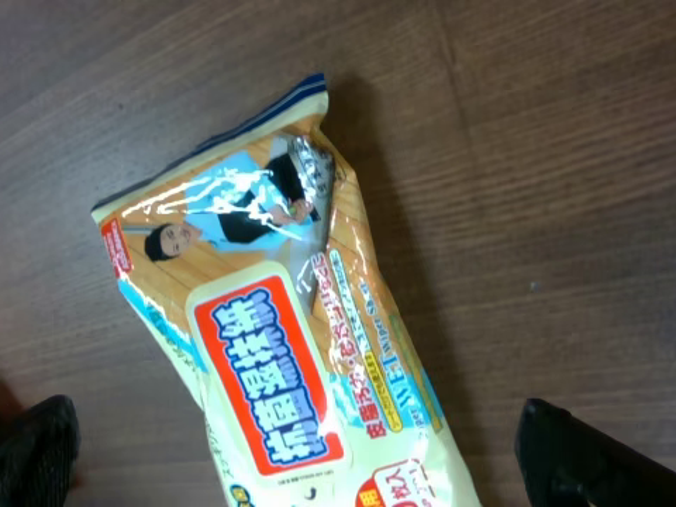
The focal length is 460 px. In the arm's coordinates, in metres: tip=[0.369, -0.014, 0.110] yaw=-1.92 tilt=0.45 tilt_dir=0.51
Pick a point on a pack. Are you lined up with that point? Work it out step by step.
Pack: at (289, 324)
Spot straight below the gripper: (381, 307)
Offset right in the image ≈ -0.039 m
Offset up in the image ≈ -0.011 m
Image right, in the arm's axes = (cos(yaw), sin(yaw)) = (cos(-1.92), sin(-1.92)) = (-0.342, -0.940)
Image up, in the arm's axes = (-sin(yaw), cos(yaw)) = (0.940, -0.342)
Move = offset right × image right + offset up × image up = -0.039 × (-0.342, -0.940) + (-0.011) × (0.940, -0.342) = (0.003, 0.040) m
New position = tip + move = (0.369, -0.014) + (0.003, 0.040) = (0.372, 0.026) m
Distance to move = √(0.003² + 0.040²) = 0.040 m
Lined up (within 0.02 m)? 0.040 ≥ 0.02, so no
